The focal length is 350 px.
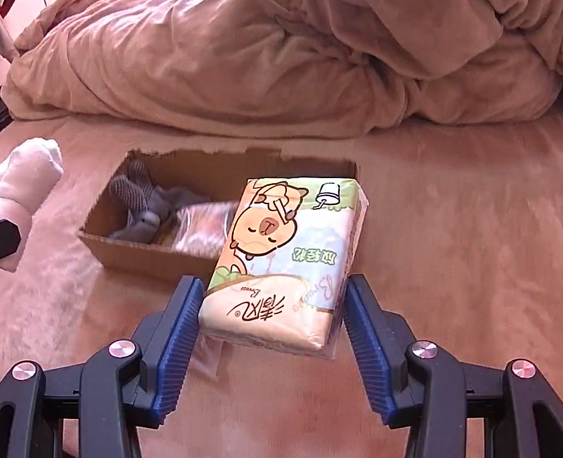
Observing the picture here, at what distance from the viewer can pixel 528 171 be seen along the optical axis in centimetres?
36.9

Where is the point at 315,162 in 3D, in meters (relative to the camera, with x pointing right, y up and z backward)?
(0.033, 0.063, -0.326)

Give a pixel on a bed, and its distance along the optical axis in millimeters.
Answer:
[474,228], 324 millimeters

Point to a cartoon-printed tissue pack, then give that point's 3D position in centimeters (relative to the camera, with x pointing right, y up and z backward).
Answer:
(289,255), at (0.2, -0.8, -10.9)

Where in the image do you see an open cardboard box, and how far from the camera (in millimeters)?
[119, 249], 289 millimeters

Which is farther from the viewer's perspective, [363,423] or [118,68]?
[118,68]

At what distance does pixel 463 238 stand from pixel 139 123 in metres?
0.523

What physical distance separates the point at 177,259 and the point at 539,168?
452mm

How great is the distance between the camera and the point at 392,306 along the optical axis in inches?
11.29

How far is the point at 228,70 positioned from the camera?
1.373ft

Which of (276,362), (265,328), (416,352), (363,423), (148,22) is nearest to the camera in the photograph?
(416,352)

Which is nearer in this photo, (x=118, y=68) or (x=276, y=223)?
(x=276, y=223)

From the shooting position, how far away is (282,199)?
0.121 metres

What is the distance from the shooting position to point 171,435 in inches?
9.44

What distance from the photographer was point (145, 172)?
0.372 metres

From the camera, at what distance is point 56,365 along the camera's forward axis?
10.85 inches

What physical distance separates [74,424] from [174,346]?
27.7 cm

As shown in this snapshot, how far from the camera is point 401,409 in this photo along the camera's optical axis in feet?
0.223

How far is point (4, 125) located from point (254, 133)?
1487 millimetres

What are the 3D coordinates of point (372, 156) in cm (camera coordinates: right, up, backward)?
(11.5, 8.9, -42.0)
